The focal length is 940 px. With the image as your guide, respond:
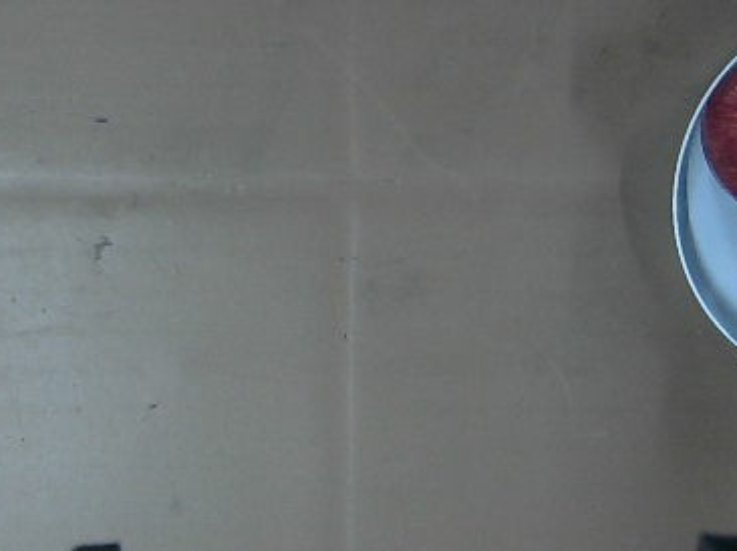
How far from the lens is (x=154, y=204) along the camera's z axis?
0.44 meters

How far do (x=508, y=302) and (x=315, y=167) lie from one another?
11.4 cm

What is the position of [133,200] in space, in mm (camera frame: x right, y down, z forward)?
(-112, -36, 441)

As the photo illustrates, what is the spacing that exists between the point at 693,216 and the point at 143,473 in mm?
293

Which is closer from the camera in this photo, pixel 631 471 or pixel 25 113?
pixel 25 113

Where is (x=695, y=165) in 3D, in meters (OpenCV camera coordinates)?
(0.153, -0.052, 0.442)

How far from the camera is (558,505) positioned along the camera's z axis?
475 mm

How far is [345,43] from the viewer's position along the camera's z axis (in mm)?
434

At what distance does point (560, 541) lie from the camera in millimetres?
478

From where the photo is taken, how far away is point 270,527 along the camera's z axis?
47.0 cm

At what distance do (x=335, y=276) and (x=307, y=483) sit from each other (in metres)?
0.10

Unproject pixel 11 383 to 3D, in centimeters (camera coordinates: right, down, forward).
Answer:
(-17.4, 5.3, 45.2)

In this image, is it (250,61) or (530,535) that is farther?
(530,535)

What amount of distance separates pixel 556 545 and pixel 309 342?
0.16 meters

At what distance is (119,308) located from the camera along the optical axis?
0.45 m

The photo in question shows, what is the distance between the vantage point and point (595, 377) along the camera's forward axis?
0.47 metres

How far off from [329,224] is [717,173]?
0.18 m

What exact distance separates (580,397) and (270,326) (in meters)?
0.16

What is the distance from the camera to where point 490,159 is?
44.6 centimetres

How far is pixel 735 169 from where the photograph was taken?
0.40 m
